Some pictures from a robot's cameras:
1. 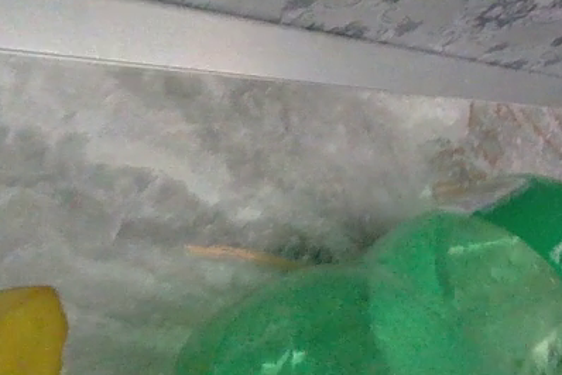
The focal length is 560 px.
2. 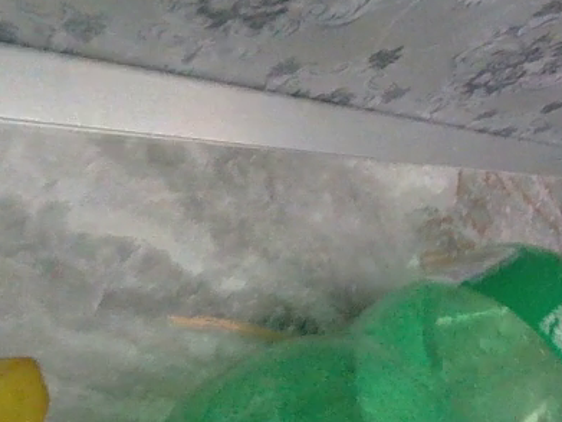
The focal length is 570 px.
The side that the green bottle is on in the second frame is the right.
